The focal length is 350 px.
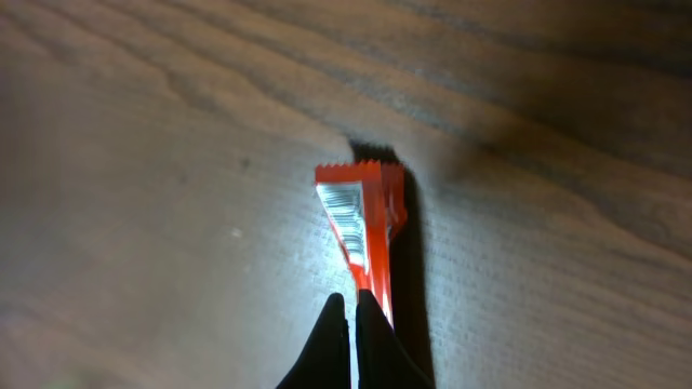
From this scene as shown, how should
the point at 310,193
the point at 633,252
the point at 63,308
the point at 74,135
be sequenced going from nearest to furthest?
the point at 633,252
the point at 310,193
the point at 74,135
the point at 63,308

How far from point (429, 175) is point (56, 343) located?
0.963ft

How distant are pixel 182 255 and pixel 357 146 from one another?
0.115 metres

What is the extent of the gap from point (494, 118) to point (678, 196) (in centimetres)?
5.8

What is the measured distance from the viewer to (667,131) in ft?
0.333

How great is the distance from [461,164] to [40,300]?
297 millimetres

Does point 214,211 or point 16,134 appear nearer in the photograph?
point 214,211

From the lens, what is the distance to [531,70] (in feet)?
0.360

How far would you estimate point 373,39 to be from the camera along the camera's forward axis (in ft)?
0.408

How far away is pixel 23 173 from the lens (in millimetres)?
217

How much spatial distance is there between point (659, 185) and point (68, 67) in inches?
10.17

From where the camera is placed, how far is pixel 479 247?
0.129 meters

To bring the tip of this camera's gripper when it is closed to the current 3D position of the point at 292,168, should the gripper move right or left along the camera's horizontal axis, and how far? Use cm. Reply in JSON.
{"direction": "left", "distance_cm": 2.1}

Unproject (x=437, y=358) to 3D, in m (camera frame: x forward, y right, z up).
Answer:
(0.146, 0.039, -0.069)

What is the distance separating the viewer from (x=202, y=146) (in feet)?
0.533

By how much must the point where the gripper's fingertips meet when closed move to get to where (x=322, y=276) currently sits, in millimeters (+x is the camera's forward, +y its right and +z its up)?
(61, -9, -2)

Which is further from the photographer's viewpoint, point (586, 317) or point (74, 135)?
point (74, 135)

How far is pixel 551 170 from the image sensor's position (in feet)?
0.375

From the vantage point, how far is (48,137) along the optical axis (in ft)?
0.658

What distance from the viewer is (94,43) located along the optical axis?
0.171 meters

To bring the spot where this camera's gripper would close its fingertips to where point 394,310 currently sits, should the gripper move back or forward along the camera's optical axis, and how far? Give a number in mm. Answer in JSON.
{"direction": "forward", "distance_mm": 53}

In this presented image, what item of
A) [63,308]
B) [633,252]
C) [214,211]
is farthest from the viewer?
[63,308]

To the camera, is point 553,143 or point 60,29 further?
point 60,29

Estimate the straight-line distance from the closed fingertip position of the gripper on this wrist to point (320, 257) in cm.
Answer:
6.0

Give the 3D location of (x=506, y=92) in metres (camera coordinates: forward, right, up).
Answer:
(0.114, 0.053, 0.033)

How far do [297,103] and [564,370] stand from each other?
5.63 inches

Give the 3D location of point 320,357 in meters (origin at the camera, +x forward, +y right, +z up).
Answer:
(0.060, -0.004, -0.028)
